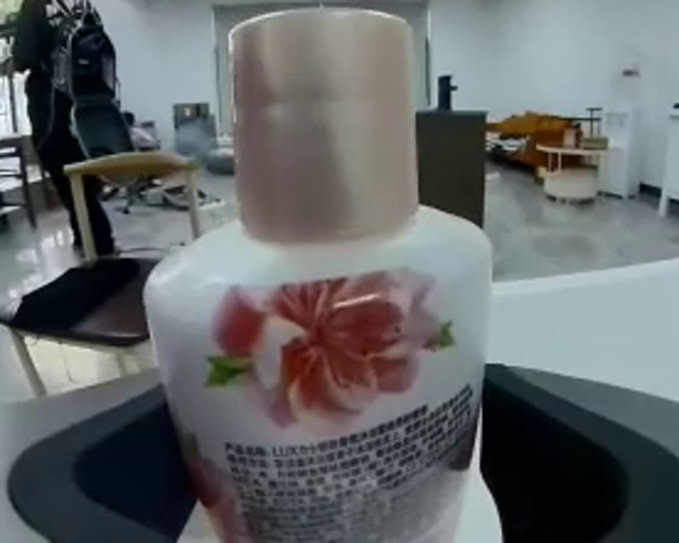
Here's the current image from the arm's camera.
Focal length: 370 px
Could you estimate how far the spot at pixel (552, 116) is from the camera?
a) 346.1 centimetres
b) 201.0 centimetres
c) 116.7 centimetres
a
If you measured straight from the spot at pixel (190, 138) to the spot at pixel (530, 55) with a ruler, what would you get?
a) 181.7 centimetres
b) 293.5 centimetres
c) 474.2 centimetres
c
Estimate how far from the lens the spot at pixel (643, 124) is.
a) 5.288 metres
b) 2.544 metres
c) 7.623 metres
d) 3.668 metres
b
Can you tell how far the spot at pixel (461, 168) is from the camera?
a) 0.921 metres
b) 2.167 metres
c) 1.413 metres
c
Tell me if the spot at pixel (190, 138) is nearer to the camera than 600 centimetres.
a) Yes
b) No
a
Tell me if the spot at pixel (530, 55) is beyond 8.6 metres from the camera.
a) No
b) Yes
a
